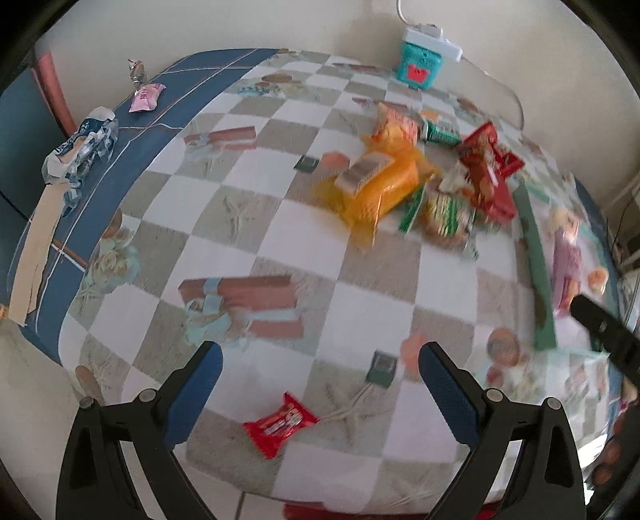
Estimate, in the real 3D scene, the distance from the surface at 228,228 to the surface at 274,458. In centimetres, please. No need to be exact. -> 19 cm.
How much distance separates the camera from the surface at 489,235 (centimetres)? No need to be exact. -> 23 cm.
Is the distance from the camera to the surface at 221,397 smaller than the distance from the camera to the surface at 353,225? -> Yes.
how far away is the surface at 373,266 from the camera in this shot
In centimetres, please. No need to be exact. -> 20 cm.
Not the pixel distance, the real one: how far is the surface at 373,266 from the surface at 489,235 (centimetres)? No need to be exact. -> 16 cm.
Camera-to-surface at 228,228 range (centimetres)? No need to be exact. -> 20 cm.
